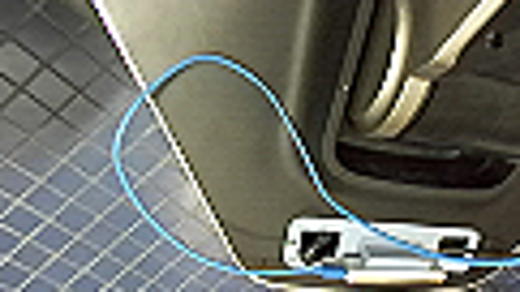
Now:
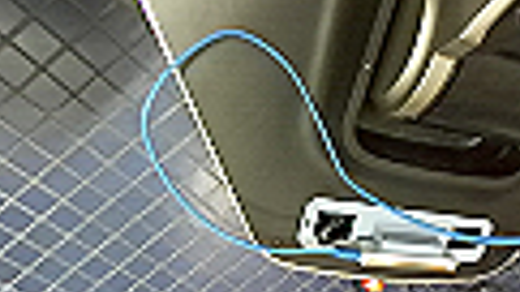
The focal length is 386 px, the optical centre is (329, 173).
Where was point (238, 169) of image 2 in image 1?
[218, 193]
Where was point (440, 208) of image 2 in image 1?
[425, 220]
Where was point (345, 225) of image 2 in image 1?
[333, 241]
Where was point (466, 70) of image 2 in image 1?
[440, 92]
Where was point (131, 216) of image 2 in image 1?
[118, 233]
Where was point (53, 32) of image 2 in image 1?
[30, 51]
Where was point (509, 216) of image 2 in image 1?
[495, 225]
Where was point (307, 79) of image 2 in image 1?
[285, 100]
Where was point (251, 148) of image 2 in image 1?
[230, 171]
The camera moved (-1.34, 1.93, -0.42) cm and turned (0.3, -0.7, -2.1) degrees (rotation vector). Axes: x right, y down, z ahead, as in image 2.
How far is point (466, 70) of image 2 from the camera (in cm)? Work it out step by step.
Match in image 1: (440, 92)
Lens distortion: small
With the camera's turn undone = (440, 92) rotated by (-0.3, 0.7, 2.1) degrees = (448, 98)
Parallax in y = 98 - 70 = 28 px
Pixels from centre = 98 - 173 = -75 px
Depth = (focal length * move down - pixels from centre * move ahead) / parallax = (386 * 1.93 - (-75) * (-0.42)) / 28 = (744.98 - 31.5) / 28 = 713.48 / 28 = 25.5 cm
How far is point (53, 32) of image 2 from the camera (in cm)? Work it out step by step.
Match in image 1: (30, 51)
Lens distortion: small
With the camera's turn undone = (30, 51) rotated by (-0.3, 0.7, 2.1) degrees = (43, 44)
Parallax in y = 44 - 32 = 12 px
Pixels from centre = 44 - 173 = -129 px
Depth = (focal length * move down - pixels from centre * move ahead) / parallax = (386 * 1.93 - (-129) * (-0.42)) / 12 = (744.98 - 54.18) / 12 = 690.8 / 12 = 57.6 cm
